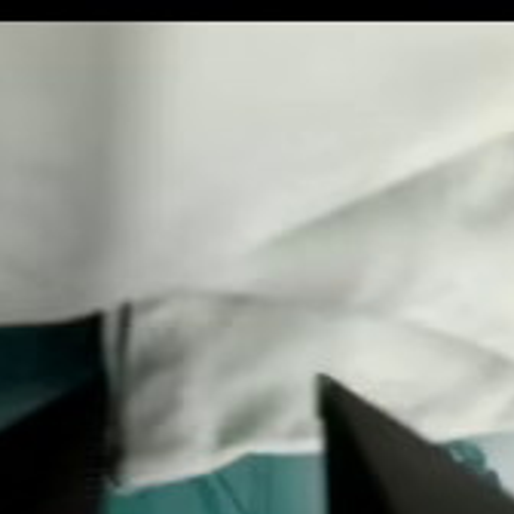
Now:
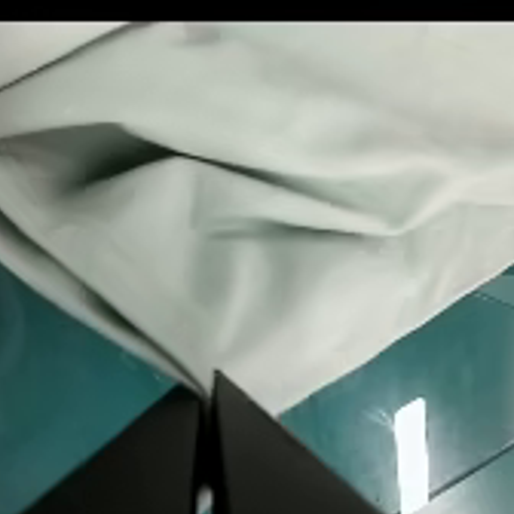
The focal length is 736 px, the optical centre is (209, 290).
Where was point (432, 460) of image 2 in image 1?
out of view
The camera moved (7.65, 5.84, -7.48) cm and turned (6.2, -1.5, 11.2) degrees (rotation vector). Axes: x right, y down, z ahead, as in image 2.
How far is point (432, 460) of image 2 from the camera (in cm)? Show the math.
In image 1: out of view, so can't triangulate
Estimated depth: about 40.8 cm
